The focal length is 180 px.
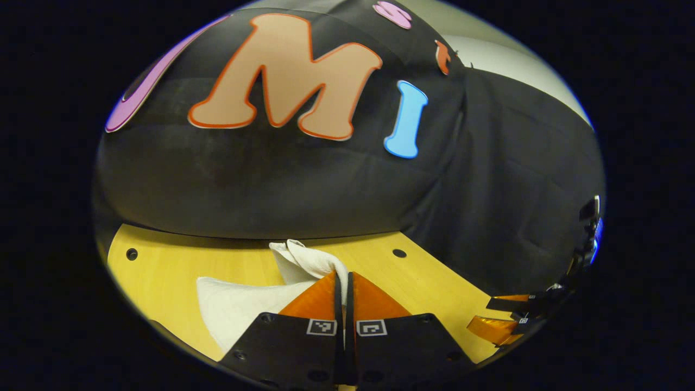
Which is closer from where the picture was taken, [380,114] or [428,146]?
[380,114]

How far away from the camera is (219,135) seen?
0.224 meters

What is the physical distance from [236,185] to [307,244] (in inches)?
10.61

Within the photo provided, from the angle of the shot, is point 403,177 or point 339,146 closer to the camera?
point 339,146

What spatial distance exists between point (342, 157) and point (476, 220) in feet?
2.278

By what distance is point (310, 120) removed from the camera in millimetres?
311

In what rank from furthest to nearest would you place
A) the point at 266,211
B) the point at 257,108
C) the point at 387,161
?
the point at 387,161, the point at 266,211, the point at 257,108

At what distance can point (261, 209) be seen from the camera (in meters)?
0.337

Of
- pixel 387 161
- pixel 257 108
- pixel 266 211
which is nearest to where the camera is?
pixel 257 108

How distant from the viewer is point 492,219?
0.576 m

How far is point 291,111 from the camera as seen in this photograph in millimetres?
278

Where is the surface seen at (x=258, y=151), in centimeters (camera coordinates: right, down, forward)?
(-16.6, -9.9, 28.3)

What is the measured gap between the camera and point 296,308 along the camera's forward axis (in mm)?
79

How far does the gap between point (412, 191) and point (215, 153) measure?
1.977 feet

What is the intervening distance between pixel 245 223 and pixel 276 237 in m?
0.091

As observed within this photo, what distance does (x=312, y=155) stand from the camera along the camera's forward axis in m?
0.352

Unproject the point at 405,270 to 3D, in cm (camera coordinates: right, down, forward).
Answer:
(17.2, 24.5, 45.9)

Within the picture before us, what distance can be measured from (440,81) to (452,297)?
0.892 meters

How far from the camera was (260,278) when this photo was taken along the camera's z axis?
0.294 m

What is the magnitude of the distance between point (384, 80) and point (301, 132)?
291 mm

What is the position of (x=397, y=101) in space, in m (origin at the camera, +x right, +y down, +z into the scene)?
(0.144, -0.317, 0.414)

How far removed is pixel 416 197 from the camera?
631 millimetres

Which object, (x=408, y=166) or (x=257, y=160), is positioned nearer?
(x=257, y=160)
